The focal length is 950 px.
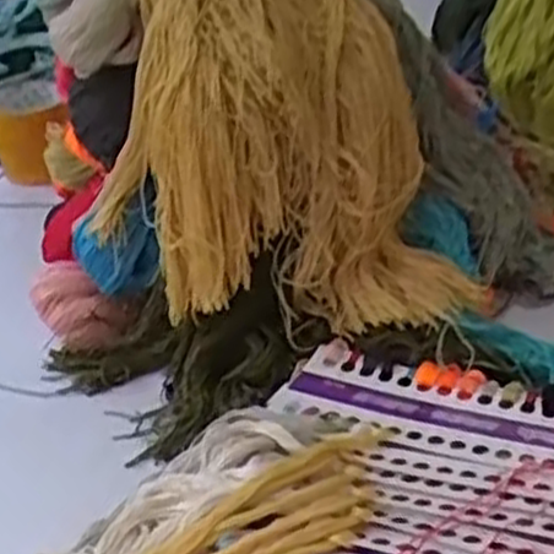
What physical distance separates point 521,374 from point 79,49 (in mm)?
380

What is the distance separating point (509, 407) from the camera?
611mm

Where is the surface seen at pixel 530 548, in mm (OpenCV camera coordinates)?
(124, 134, 468)

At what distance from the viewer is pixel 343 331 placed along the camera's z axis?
0.685 meters

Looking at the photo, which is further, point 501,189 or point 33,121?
point 33,121

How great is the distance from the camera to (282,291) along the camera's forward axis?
0.679 metres

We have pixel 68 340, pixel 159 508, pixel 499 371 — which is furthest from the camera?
pixel 68 340

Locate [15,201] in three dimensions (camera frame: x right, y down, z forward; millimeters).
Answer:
(-260, -75, 943)

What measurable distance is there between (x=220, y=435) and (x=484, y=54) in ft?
2.256

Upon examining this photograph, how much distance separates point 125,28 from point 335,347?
0.892 ft

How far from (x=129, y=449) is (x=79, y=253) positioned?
0.533 ft

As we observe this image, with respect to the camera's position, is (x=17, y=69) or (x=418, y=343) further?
(x=17, y=69)

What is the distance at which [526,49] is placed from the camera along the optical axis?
1.054 meters

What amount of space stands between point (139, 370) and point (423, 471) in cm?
24.0

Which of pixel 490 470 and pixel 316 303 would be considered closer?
pixel 490 470

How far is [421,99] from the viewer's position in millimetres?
728

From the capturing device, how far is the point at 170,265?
0.674 m

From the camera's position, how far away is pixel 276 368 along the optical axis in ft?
2.190

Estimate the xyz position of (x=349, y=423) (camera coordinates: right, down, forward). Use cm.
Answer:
(4.5, 9.1, 59.0)

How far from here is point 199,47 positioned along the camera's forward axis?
64.2cm

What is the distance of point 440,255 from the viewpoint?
705 mm

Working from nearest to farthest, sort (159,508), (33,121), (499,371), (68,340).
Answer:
(159,508), (499,371), (68,340), (33,121)

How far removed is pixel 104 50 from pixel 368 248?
234 millimetres
